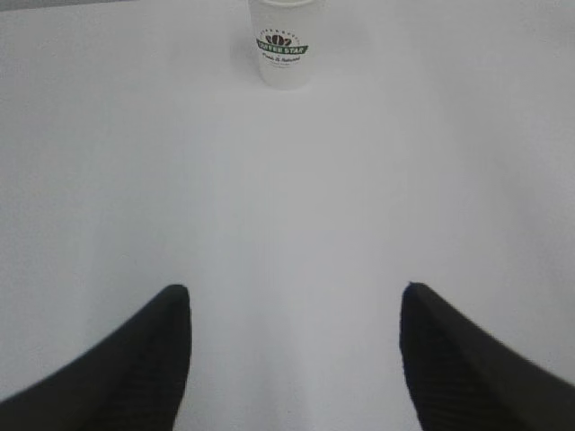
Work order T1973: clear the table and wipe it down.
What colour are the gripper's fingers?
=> The gripper's fingers are black.
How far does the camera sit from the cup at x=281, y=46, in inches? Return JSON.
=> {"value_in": 17.4}
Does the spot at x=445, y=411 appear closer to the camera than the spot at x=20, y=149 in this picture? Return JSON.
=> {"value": true}
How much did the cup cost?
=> Can't tell from the photo.
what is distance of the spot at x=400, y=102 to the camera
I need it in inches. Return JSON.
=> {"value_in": 19.3}
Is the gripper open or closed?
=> It's open.
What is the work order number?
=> The work order number is T1973.
